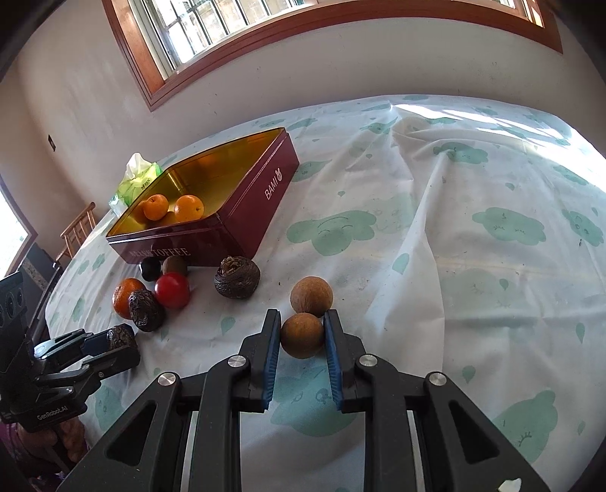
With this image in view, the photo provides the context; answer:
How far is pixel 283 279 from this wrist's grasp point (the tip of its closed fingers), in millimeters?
40

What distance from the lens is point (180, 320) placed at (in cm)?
16.5

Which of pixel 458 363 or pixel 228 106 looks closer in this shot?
pixel 458 363

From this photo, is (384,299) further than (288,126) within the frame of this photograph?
No

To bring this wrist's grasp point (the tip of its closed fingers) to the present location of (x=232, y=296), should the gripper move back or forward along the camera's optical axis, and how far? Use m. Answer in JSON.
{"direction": "forward", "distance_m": 0.028}

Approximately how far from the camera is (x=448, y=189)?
170 millimetres

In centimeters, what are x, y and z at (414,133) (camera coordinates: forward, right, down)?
(23.7, 14.0, -15.5)

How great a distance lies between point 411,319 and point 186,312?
0.161 m

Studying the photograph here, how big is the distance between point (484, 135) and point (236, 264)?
1.128ft

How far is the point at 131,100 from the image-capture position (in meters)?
0.677

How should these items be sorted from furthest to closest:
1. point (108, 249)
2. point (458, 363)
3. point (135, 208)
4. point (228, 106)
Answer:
point (228, 106) → point (108, 249) → point (135, 208) → point (458, 363)

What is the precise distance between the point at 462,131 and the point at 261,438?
373 mm

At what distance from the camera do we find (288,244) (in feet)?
0.594

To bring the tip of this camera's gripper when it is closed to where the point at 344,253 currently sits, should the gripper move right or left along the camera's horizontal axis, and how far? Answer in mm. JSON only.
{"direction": "right", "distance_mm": 28}

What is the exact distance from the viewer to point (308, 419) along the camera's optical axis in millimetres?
91

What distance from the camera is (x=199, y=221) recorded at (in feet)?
0.524

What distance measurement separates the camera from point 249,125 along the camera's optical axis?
52.6cm

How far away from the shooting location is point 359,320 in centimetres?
12.4

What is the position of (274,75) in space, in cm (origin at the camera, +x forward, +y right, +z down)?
(54.0, -8.2, -54.6)

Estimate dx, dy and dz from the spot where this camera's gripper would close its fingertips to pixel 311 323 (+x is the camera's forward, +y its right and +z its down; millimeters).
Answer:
(-19, 4, -4)

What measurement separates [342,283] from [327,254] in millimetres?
27

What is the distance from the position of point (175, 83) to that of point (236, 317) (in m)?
0.933

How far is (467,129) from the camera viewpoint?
23.5cm

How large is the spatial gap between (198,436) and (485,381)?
124 mm

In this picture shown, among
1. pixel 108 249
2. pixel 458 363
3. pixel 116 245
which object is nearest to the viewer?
pixel 458 363

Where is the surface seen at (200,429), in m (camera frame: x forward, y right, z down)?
(0.046, -0.028, 0.047)

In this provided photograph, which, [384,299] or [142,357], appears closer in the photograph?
[384,299]
